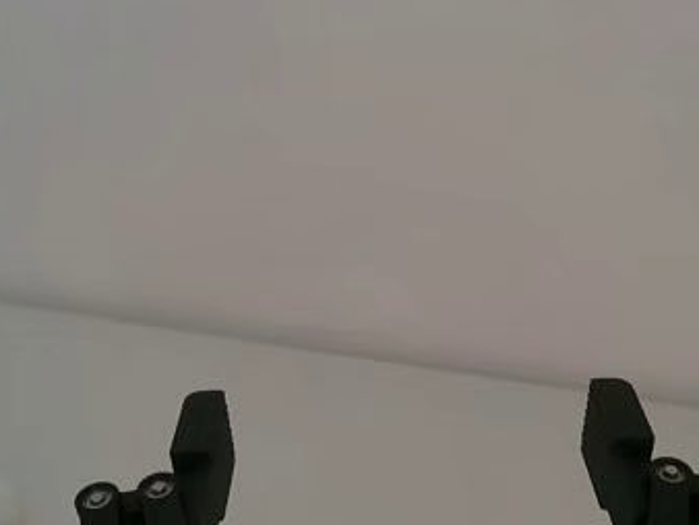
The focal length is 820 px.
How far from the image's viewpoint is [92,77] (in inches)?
20.02

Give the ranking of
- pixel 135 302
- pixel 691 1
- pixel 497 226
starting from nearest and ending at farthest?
pixel 691 1 < pixel 497 226 < pixel 135 302

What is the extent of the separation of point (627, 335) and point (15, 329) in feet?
1.295

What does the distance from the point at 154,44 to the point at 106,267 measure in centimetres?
16.3

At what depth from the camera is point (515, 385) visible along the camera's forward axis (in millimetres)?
506

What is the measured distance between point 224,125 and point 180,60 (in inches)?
1.70

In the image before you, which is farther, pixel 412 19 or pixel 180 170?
pixel 180 170

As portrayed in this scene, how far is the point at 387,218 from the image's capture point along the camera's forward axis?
19.34 inches

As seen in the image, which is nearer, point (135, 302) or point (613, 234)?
point (613, 234)

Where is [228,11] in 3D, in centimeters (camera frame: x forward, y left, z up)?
(46.3, 6.6, 13.8)

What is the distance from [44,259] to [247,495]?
0.860 feet

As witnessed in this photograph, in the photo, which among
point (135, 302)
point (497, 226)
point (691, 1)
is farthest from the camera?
point (135, 302)

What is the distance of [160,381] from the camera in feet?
1.642

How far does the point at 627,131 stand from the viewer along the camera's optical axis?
0.429 meters

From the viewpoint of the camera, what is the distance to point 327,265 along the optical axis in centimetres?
51.8

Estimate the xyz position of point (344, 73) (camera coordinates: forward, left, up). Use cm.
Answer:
(45.9, 0.3, 10.4)

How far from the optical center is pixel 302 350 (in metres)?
0.542

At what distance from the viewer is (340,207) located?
0.497m

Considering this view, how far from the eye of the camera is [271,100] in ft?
1.570

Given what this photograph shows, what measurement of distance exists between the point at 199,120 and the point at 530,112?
19.6 centimetres

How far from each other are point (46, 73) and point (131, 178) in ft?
0.263

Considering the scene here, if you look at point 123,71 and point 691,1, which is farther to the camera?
point 123,71

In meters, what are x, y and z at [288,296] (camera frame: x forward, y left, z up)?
(0.536, 0.040, -0.023)
